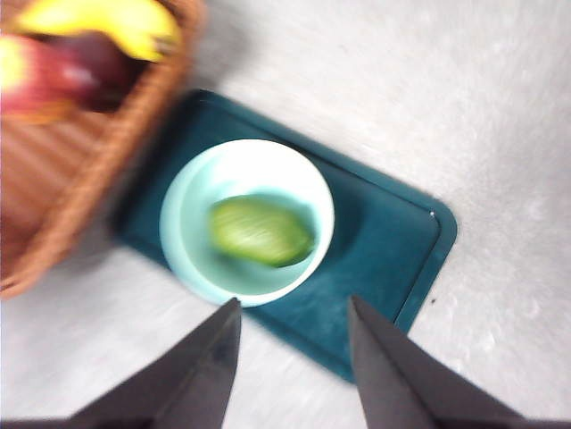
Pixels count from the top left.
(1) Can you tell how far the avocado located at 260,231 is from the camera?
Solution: 287 mm
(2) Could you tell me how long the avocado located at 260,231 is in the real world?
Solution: 80 mm
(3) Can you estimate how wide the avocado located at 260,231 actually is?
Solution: 44 mm
